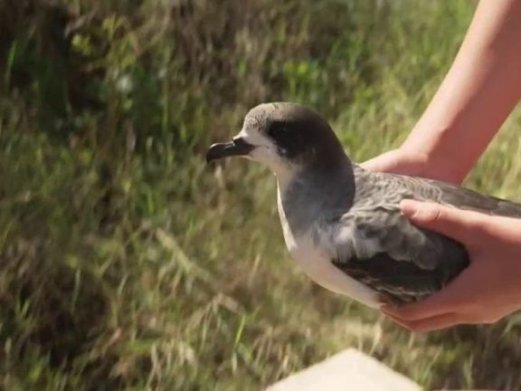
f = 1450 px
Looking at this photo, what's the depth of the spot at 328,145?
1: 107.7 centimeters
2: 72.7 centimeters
1
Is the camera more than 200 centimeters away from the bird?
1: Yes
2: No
2
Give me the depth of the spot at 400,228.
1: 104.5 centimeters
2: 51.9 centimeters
1
